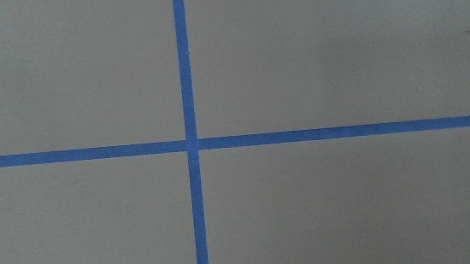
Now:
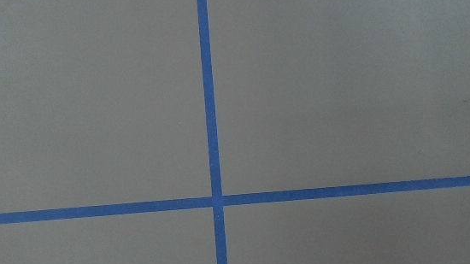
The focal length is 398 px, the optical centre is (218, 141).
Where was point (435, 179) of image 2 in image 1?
[433, 119]
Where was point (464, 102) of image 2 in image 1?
[468, 33]
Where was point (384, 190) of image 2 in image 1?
[376, 131]
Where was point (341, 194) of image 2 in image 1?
[328, 136]
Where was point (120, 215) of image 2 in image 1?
[86, 161]
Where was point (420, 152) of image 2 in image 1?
[418, 89]
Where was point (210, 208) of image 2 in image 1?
[184, 153]
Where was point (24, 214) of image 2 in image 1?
out of view
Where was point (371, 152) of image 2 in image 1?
[363, 90]
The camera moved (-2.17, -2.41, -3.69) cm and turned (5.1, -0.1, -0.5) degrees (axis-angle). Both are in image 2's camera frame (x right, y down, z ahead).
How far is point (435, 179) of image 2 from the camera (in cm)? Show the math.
In image 1: (433, 119)
Lens distortion: small
Corrected for the turn = (433, 119) rotated by (-5.1, 0.1, 0.5) degrees = (434, 156)
Shift in y = 156 - 179 = -23 px
Pixels from centre = 156 - 141 = 15 px
Depth = (focal length * move down - pixels from centre * move ahead) / shift = (398 * (-2.41) - 15 * (-3.69)) / (-23) = (-959.18 - (-55.35)) / (-23) = -903.83 / (-23) = 39.3 cm
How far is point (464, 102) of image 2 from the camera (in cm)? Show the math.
In image 1: (468, 33)
Lens distortion: small
Corrected for the turn = (468, 33) rotated by (-5.1, 0.1, 0.5) degrees = (465, 72)
Shift in y = 72 - 102 = -30 px
Pixels from centre = 72 - 141 = -69 px
Depth = (focal length * move down - pixels from centre * move ahead) / shift = (398 * (-2.41) - (-69) * (-3.69)) / (-30) = (-959.18 - 254.61) / (-30) = -1213.79 / (-30) = 40.5 cm
